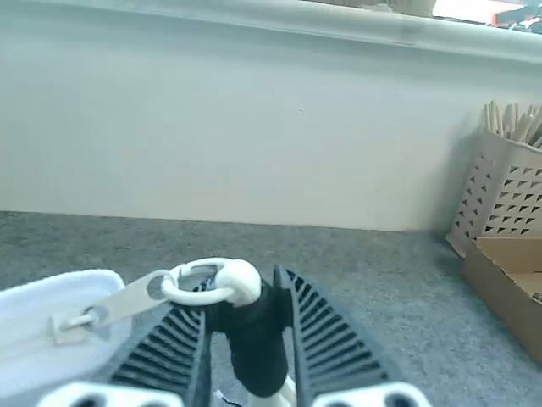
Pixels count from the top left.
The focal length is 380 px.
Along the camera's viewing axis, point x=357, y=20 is 0.498 m out.
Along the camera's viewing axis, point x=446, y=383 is 0.378 m out.
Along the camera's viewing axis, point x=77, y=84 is 0.499 m out.
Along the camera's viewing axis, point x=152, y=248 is 0.518 m out.
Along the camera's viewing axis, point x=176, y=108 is 0.527 m out.
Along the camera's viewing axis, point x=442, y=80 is 0.556 m out.
